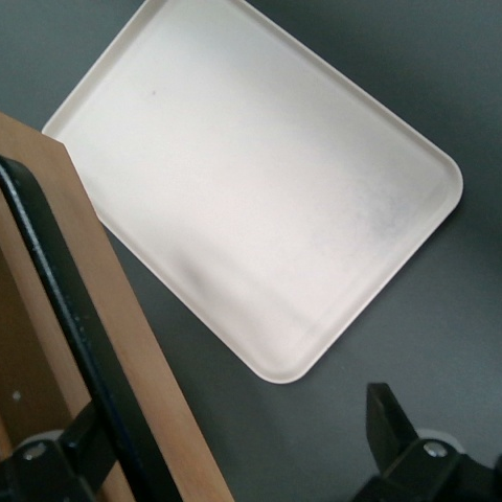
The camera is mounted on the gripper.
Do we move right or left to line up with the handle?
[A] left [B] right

[A]

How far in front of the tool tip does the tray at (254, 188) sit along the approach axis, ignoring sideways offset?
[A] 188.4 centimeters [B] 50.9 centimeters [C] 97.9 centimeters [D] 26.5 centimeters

[D]

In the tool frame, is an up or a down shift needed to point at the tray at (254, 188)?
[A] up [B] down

[A]

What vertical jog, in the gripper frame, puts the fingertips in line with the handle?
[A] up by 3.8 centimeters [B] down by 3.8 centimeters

[A]

